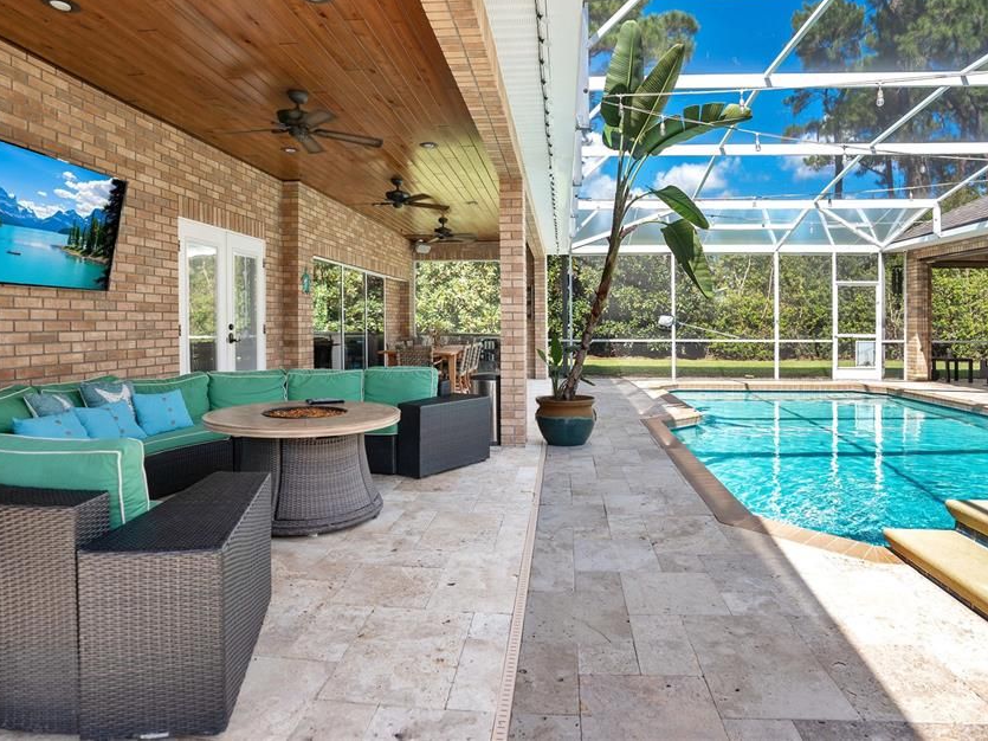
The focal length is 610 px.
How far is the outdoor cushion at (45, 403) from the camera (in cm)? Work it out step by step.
Opposite edges: (25, 405), (70, 399)
Actual size ~ 26.2 cm
Size in pixels = sqrt((70 - 25)**2 + (405 - 399)**2) = 45 px
Depth = focal length * actual size / size in pixels = 610 * 26.2 / 45 = 355.2 cm
